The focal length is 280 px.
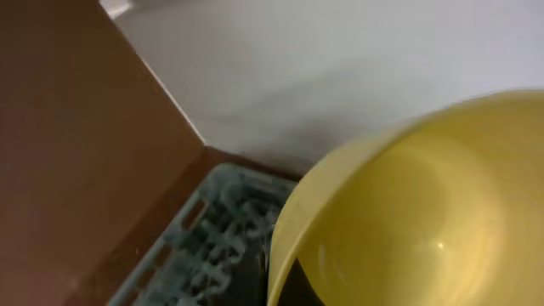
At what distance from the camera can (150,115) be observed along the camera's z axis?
2.055 feet

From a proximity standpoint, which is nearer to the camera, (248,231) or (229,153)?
(248,231)

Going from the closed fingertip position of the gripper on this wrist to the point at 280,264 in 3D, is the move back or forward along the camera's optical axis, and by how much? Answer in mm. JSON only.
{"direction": "back", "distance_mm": 25}

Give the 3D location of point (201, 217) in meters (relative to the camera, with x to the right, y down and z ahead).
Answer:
(-0.132, 0.115, 0.502)

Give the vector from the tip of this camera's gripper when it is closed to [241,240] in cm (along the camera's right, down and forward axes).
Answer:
(-5.4, 11.8, 38.5)

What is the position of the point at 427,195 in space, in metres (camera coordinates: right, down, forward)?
(0.073, 0.020, 0.130)

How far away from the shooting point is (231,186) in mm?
526

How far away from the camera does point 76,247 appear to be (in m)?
0.552

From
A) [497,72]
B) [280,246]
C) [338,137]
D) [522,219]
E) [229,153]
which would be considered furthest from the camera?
[229,153]

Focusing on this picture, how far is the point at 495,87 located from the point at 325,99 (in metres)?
0.182

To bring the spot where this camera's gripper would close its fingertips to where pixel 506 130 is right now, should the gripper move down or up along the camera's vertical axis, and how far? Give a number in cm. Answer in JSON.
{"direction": "up", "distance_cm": 4.3}

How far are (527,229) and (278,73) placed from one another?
1.043ft

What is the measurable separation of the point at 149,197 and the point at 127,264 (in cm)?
15.1

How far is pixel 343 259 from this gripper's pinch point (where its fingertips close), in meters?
0.055

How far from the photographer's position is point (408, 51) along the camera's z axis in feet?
0.839

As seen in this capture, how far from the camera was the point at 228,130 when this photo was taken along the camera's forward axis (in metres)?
0.615

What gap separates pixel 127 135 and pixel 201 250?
0.302m

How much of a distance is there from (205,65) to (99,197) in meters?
0.357

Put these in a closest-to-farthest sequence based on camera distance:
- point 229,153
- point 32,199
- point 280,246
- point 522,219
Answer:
point 280,246 < point 522,219 < point 32,199 < point 229,153

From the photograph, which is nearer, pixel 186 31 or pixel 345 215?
pixel 345 215

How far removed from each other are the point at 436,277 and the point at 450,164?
0.060m

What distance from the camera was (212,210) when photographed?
0.516 m

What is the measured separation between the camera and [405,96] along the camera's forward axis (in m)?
0.294

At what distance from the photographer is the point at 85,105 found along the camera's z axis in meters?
0.518

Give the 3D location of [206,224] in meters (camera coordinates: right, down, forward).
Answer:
(-0.120, 0.129, 0.499)

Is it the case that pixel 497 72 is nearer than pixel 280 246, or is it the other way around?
pixel 280 246

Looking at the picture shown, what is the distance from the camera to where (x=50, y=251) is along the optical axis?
1.697 feet
